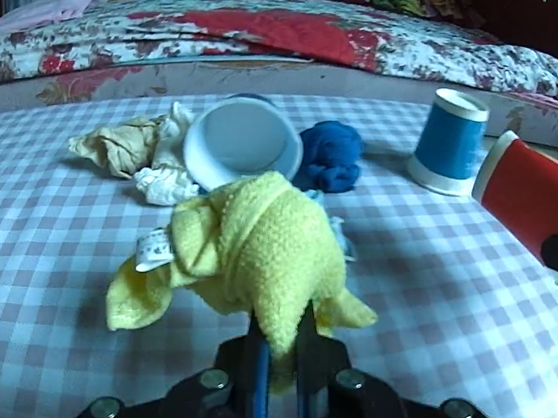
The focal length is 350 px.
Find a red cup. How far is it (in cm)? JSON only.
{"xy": [534, 193], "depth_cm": 15.2}
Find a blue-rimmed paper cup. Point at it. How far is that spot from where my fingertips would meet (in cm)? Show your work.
Where the fingertips would meet: pixel (279, 312), depth ~ 13.1 cm
Blue-rimmed paper cup: pixel (242, 135), depth ~ 26.4 cm
Ahead = object depth - fingertip depth = 26.4 - 13.1 = 13.3 cm
Right of the fingertips ~ -2.9 cm
Down from the fingertips ~ -9.9 cm
Total distance = sqrt(ahead**2 + right**2 + down**2) = sqrt(13.3**2 + (-2.9)**2 + (-9.9)**2) = 16.8 cm
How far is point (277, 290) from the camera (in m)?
0.10
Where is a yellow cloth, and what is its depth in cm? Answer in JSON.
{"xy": [255, 245], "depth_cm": 11.1}
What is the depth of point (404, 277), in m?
0.22
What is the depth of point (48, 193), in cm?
26.3
